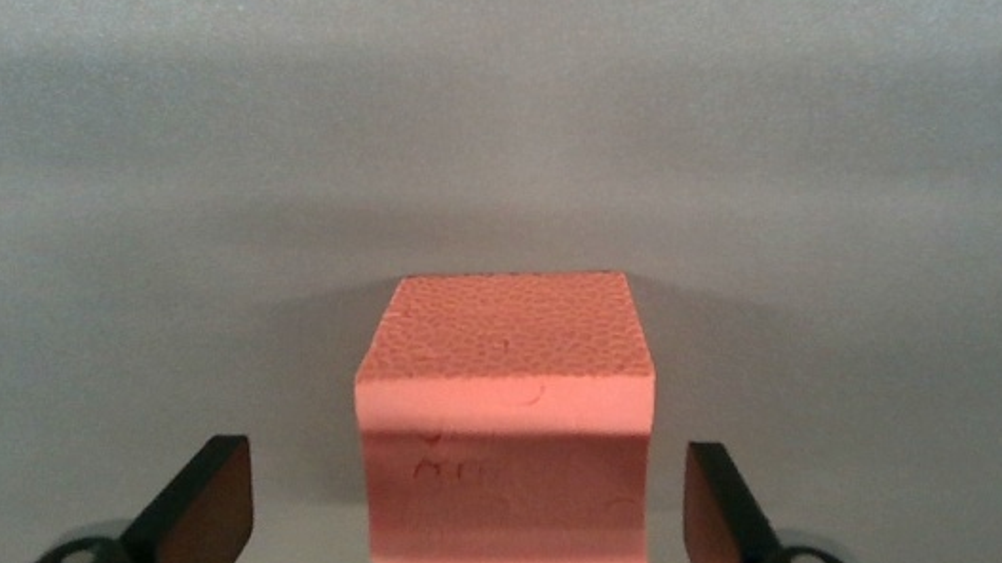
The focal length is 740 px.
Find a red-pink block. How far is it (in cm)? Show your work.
Position in the image: (506, 385)
Edge pixels: (364, 454), (647, 454)
Size in pixels = 647 - 364 = 283 px
True size ≈ 5.6 cm
Distance from the camera = focal length × true size / size in pixels = 740 × 5.6 / 283 = 14.6 cm
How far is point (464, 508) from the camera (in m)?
0.15
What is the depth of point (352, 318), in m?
0.20
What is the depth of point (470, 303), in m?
0.18
